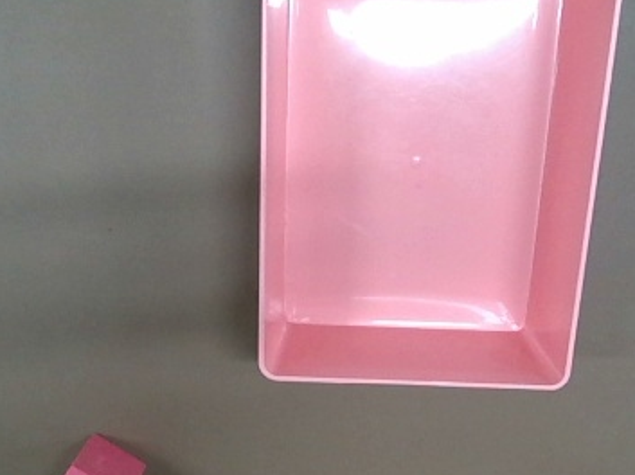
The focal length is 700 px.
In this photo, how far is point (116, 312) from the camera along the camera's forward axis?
0.634 metres

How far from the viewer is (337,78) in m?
0.577

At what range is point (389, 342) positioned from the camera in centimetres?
59.5

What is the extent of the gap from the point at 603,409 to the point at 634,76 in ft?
0.991

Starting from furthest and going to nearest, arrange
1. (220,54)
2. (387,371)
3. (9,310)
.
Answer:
1. (9,310)
2. (220,54)
3. (387,371)

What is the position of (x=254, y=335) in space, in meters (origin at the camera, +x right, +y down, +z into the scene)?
(-0.057, 0.090, 0.634)

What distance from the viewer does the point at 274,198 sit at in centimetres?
54.8

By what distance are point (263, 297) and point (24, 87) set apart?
0.272 m

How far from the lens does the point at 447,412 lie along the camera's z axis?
643mm

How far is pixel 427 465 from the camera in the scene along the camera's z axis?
0.657 m

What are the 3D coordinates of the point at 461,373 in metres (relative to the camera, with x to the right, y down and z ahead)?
(0.115, 0.108, 0.546)

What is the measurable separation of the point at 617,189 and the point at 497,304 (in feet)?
0.468

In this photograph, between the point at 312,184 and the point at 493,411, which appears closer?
the point at 312,184

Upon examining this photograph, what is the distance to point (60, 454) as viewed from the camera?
672 mm

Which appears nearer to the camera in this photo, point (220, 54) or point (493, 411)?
point (220, 54)

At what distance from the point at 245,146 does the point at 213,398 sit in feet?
0.779

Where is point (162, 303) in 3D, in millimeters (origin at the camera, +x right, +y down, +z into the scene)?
(-139, 60, 631)

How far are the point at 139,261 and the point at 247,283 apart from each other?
97mm

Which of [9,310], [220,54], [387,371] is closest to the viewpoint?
[387,371]

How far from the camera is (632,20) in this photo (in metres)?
0.557

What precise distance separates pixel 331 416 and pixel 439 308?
0.477 ft

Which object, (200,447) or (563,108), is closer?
(563,108)

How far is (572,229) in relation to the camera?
1.720 ft
